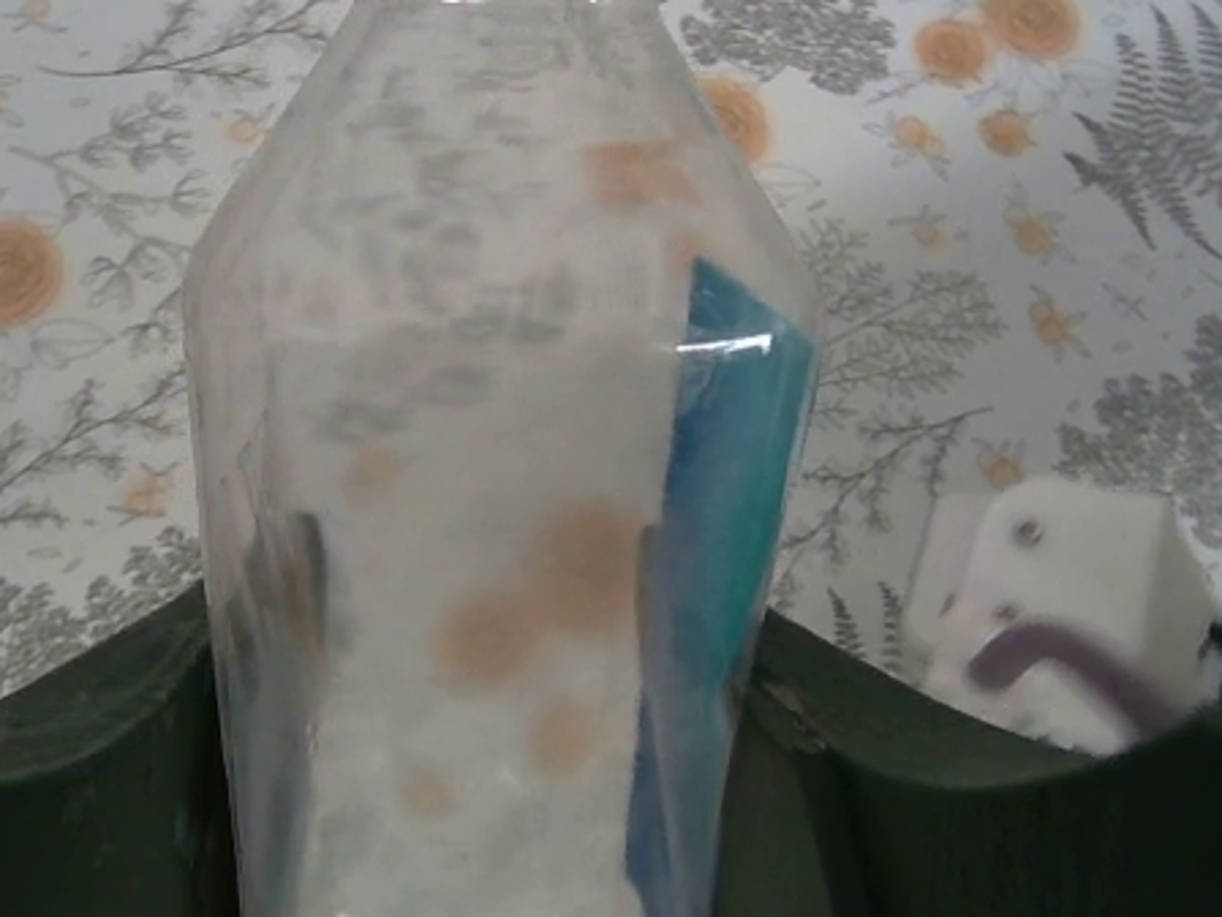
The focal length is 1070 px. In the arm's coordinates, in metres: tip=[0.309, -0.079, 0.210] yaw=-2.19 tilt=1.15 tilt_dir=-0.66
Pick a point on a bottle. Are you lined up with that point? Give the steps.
Bottle: at (502, 330)
Spot straight below the gripper: (480, 541)
Error right in the picture ~ -0.005 m (as if seen from straight overhead; perspective puts the point's pixel right of the landing spot)
Error up in the picture ~ 0.002 m
Picture right, in the arm's axes = (cos(yaw), sin(yaw)) = (cos(-2.19), sin(-2.19)) = (-0.580, -0.814)
Picture up, in the arm's axes = (-sin(yaw), cos(yaw)) = (0.814, -0.580)
Move = error right * picture right + error up * picture up = -0.005 * (-0.580, -0.814) + 0.002 * (0.814, -0.580) = (0.005, 0.003) m
Goal = tip + move = (0.309, -0.079) + (0.005, 0.003) = (0.314, -0.076) m
Length of the move = sqrt(0.005**2 + 0.003**2) = 0.006 m
Lined up (within 0.02 m)? 0.006 < 0.02, so yes
